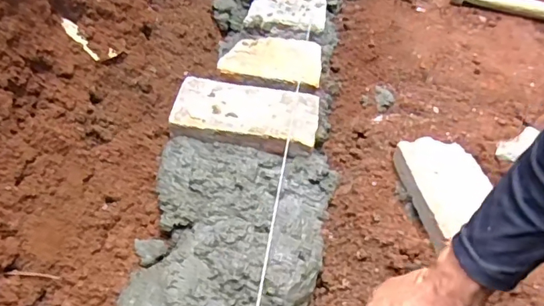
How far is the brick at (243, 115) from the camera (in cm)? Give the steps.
Endpoints: (173, 104), (318, 126)
Physical size ≈ 23.0 cm
Size in pixels = sqrt((318 - 173)^2 + (126 - 104)^2) = 147 px
Focal length ≈ 510 px
Depth = focal length * physical size / size in pixels = 510 * 23.0 / 147 = 79.8 cm
